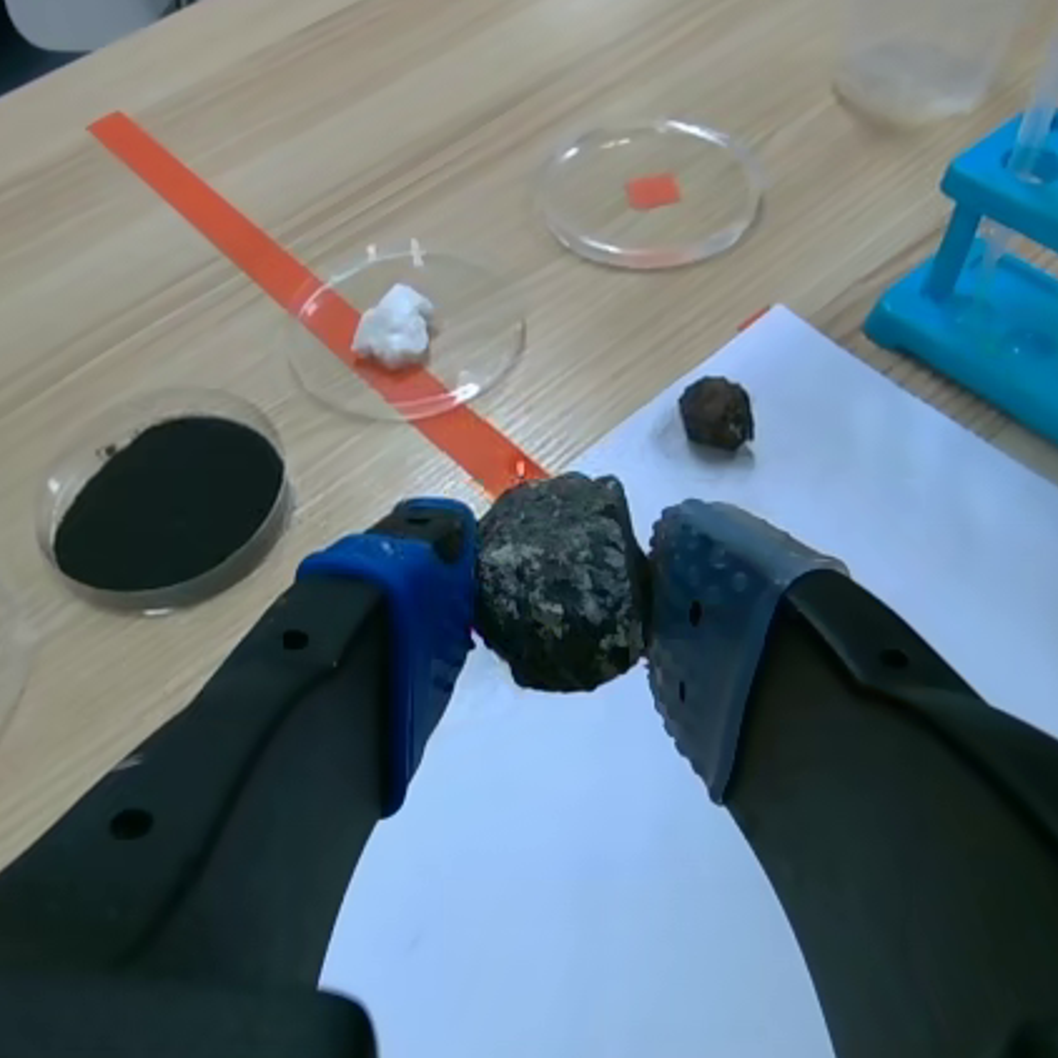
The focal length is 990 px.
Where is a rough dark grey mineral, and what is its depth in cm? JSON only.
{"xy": [562, 570], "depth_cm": 12.8}
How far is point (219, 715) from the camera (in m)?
0.088
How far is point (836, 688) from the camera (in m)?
0.097
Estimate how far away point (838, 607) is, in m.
0.104
